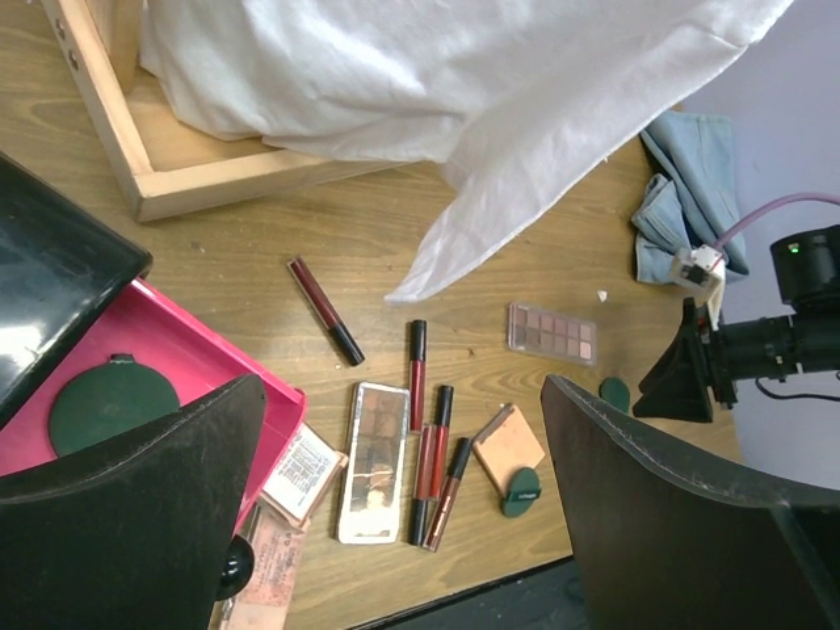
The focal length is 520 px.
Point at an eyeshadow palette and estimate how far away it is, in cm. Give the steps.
Location: (538, 331)
Opposite edges: (548, 355), (556, 313)
Size in the image = √((556 - 548)² + (355 - 313)²) = 43 px
Physical size ≈ 5.0 cm
Depth = focal length × physical size / size in the image = 520 × 5.0 / 43 = 60.5 cm
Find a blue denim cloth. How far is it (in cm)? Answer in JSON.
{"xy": [689, 209], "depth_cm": 69.0}
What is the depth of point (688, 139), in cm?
73.7
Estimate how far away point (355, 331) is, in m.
0.450
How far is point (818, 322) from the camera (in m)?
0.452
